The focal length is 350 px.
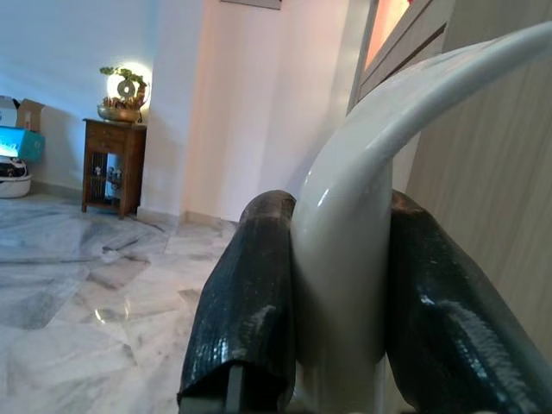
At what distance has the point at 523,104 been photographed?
23.18 inches

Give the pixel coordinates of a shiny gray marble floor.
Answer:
(77, 284)

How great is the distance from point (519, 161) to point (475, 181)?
0.077 meters

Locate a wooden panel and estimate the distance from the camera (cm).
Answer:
[509,172], 61.7 cm

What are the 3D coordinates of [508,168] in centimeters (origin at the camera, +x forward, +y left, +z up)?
(61.6, -41.2, 5.7)

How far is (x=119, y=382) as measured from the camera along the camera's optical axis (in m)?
1.154

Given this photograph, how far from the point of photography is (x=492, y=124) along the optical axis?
1.975ft

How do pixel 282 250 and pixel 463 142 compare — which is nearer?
pixel 282 250

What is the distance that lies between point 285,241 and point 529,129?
2.286 ft

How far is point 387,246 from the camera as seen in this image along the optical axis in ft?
0.213

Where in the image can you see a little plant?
(126,85)

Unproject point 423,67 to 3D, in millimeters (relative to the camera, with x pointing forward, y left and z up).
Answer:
(63, -27, 24)

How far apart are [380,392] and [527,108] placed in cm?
68.3

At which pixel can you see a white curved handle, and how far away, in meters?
(345, 258), 0.062 meters

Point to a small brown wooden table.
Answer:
(112,164)

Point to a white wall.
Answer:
(232, 103)

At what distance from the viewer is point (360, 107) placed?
6.9 centimetres

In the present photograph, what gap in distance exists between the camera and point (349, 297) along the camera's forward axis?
0.211 ft

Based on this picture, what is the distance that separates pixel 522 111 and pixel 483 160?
0.098m

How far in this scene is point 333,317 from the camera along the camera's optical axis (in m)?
0.065

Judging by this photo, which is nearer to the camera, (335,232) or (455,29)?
(335,232)

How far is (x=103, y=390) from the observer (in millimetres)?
1114
